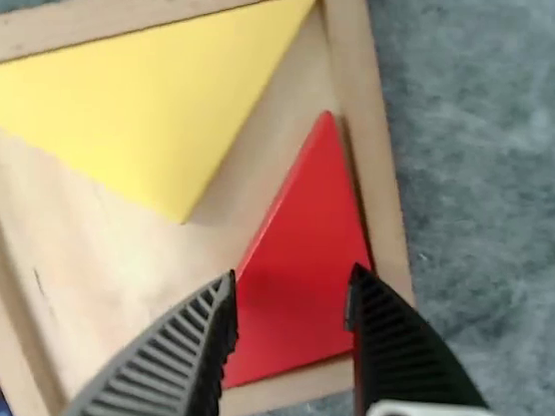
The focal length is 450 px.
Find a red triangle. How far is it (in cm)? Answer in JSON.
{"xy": [297, 277], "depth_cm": 13.0}
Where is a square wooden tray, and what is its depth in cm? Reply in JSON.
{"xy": [357, 109], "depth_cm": 12.2}
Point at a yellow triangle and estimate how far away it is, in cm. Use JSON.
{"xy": [153, 119], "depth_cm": 11.8}
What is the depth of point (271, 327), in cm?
13.3
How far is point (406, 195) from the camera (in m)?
0.136
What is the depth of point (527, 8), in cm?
12.6
